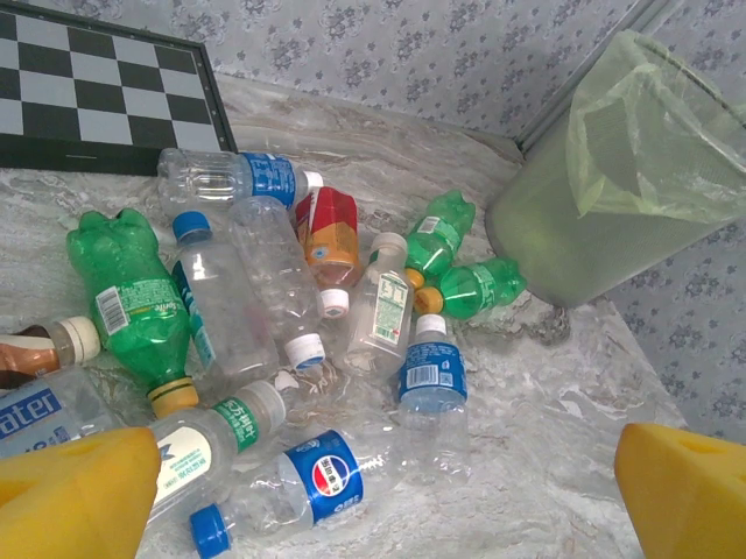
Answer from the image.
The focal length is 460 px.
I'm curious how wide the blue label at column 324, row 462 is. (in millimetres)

39 millimetres

